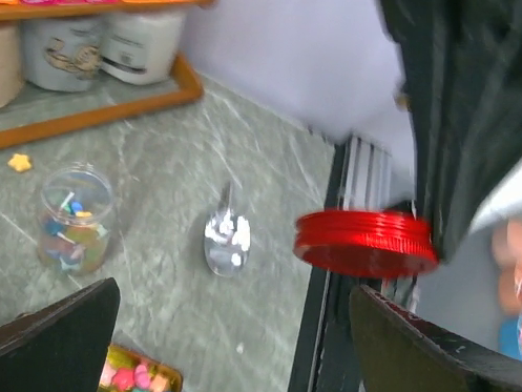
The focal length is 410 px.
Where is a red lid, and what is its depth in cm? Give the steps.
Pixel: (349, 242)
Endpoints: (295, 241), (432, 247)
Apparent span = √((432 - 295)² + (247 - 241)²) = 137 px
Real span ≈ 5.3 cm
Distance from the camera = focal length × real span / apparent span = 410 × 5.3 / 137 = 15.9 cm
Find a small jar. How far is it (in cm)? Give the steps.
Pixel: (76, 215)
Endpoints: (38, 217), (112, 220)
Apparent span = √((112 - 38)² + (220 - 217)²) = 74 px
Real span ≈ 7.4 cm
Distance from the camera = focal length × real span / apparent span = 410 × 7.4 / 74 = 41.0 cm
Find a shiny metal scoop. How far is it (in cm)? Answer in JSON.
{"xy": [227, 230], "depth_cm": 57.2}
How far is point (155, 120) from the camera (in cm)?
61.3
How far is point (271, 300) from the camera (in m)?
0.55
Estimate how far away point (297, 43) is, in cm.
67.1
